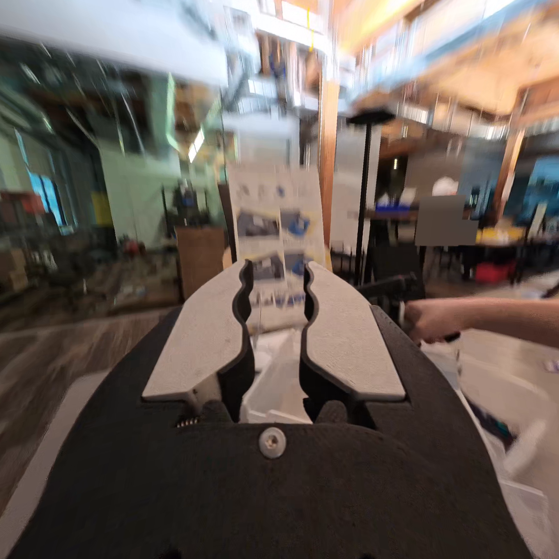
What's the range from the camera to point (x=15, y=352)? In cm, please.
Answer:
about 200 cm
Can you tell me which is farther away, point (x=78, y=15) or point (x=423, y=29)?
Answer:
point (x=423, y=29)
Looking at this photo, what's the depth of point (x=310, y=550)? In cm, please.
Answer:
about 4 cm
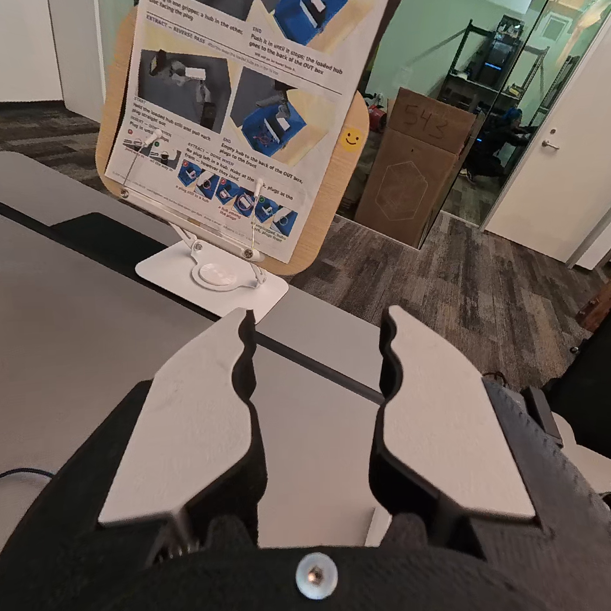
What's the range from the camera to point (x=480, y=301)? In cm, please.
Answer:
about 244 cm
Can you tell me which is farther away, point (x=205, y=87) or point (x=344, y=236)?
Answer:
point (x=344, y=236)
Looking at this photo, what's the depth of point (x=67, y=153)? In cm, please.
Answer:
about 253 cm
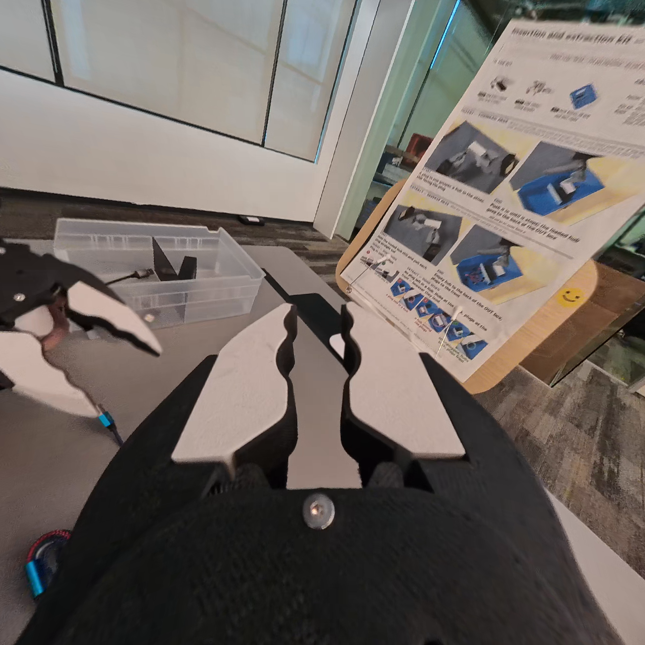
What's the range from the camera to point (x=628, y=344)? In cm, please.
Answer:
about 381 cm
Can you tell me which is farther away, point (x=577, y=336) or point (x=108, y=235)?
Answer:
point (x=577, y=336)
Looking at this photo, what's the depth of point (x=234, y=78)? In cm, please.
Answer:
about 238 cm
